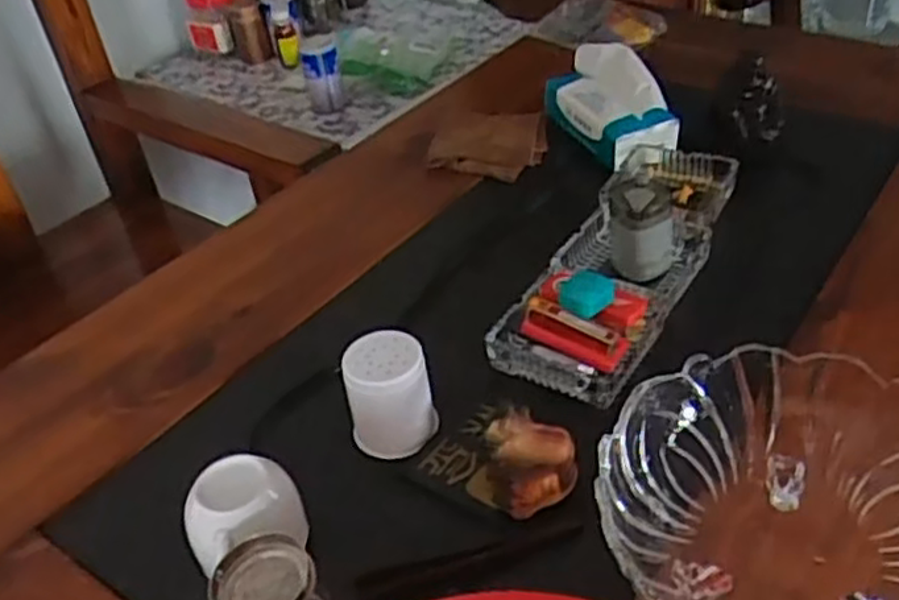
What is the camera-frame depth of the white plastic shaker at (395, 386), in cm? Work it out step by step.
Edge pixels: (379, 329), (403, 459)
Real span parallel to the image plane ~ 10.5 cm
Span in the image = sqrt((403 - 379)**2 + (459 - 329)**2) = 132 px
Focal length ~ 840 px
Distance from the camera = focal length * real span / span in the image = 840 * 10.5 / 132 = 66.8 cm
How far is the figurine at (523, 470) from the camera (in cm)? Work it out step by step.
Edge pixels: (521, 409), (521, 520)
Real span parallel to the image plane ~ 8.2 cm
Span in the image = 520 - 409 = 111 px
Distance from the camera = focal length * real span / span in the image = 840 * 8.2 / 111 = 62.1 cm
